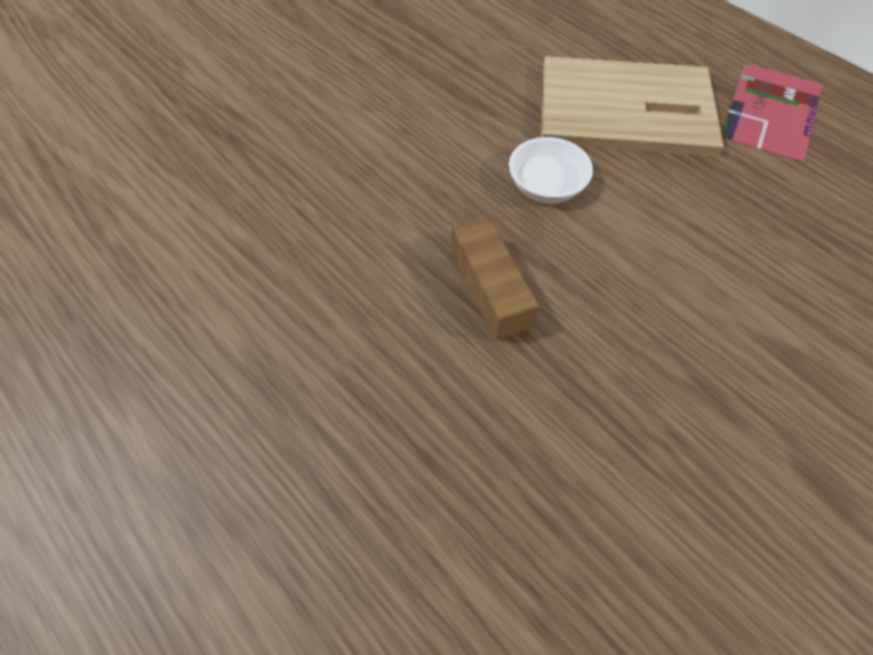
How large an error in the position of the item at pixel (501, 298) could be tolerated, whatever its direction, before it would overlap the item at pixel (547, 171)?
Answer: approximately 3.8 cm
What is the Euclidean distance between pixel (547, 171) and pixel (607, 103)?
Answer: approximately 7.4 cm
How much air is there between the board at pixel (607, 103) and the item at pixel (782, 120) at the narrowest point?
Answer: approximately 0.4 cm
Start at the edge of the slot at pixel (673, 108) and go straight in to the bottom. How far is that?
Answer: approximately 0.6 cm
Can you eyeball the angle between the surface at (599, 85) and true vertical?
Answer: approximately 90°
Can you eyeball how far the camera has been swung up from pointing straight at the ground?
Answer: approximately 31°
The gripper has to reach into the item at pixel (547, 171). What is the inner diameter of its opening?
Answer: approximately 4.7 cm
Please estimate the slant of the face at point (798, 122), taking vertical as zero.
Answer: approximately 90°
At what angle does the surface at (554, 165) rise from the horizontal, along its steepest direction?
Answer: approximately 0°
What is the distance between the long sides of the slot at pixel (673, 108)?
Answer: approximately 1.0 cm
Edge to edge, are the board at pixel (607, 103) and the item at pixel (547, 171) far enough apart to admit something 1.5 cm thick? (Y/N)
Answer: N
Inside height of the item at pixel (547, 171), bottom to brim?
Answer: approximately 0.9 cm
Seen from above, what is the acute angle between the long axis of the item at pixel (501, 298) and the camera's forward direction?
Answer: approximately 21°
